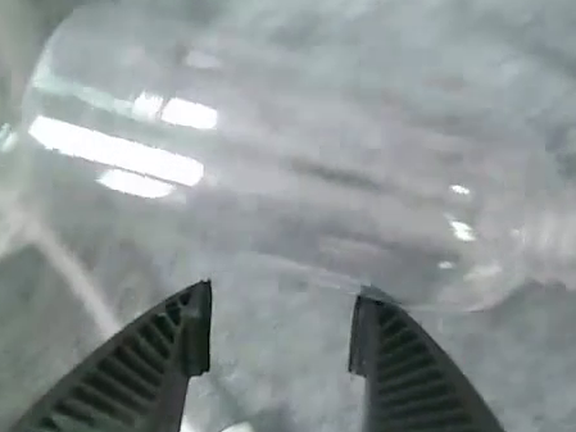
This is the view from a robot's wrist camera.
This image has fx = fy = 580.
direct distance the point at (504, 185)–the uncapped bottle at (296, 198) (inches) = 1.9
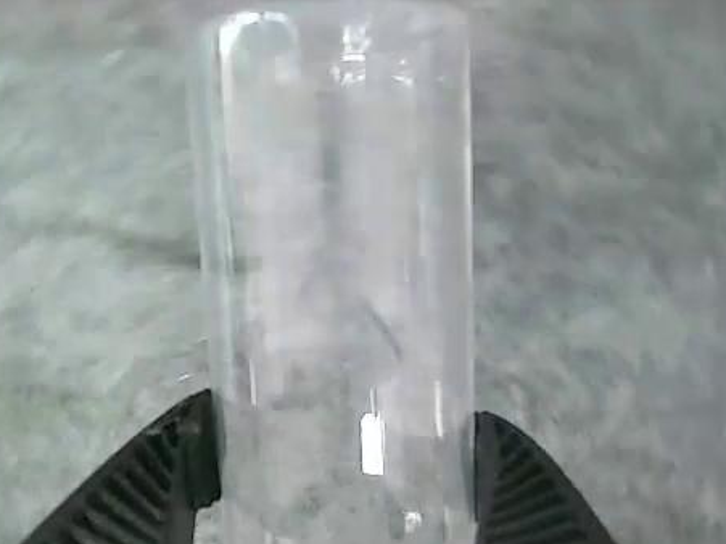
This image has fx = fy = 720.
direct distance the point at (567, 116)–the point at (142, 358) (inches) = 5.2
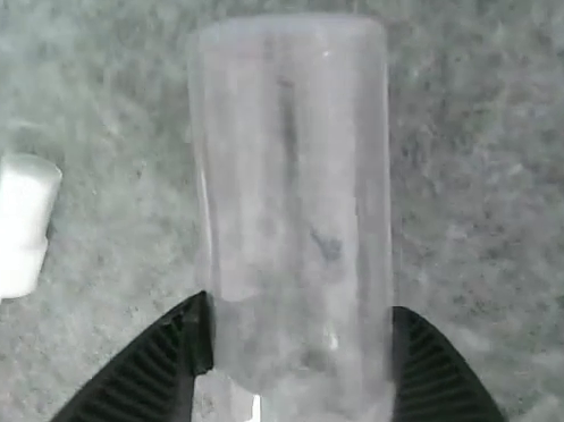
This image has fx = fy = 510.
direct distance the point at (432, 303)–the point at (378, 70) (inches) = 2.6
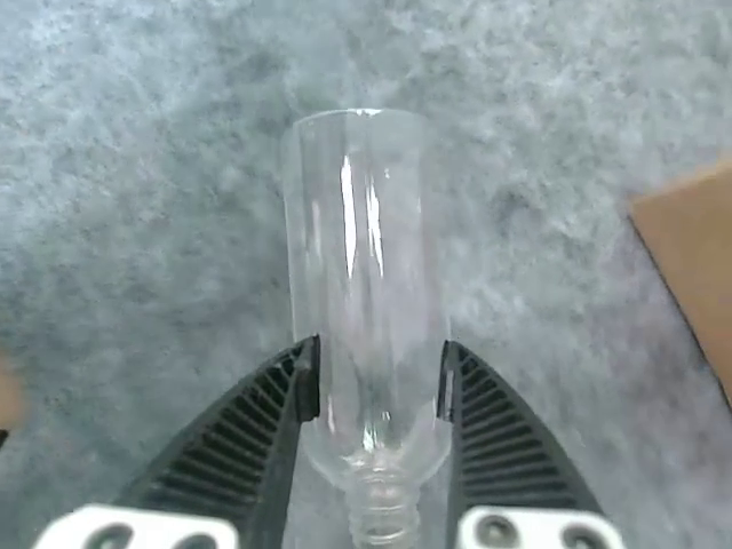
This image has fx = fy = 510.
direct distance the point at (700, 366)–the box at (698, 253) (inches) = 1.7
